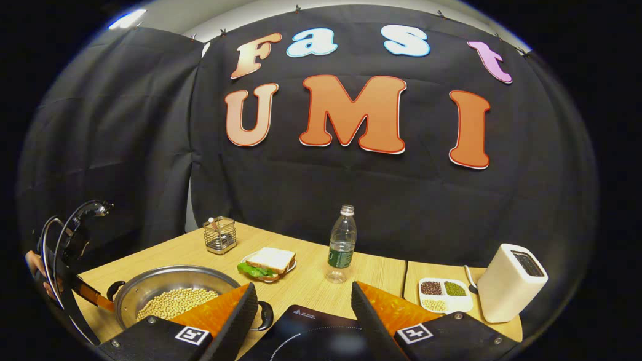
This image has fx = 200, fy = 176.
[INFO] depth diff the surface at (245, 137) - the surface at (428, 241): 21.3 centimetres
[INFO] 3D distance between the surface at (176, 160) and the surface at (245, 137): 45.3 centimetres
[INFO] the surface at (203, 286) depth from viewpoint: 31.8 centimetres
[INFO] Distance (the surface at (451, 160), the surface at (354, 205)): 37.1 centimetres
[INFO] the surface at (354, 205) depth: 67.6 centimetres
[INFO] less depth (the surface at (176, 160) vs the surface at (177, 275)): the surface at (177, 275)
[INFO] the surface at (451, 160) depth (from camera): 54.8 centimetres
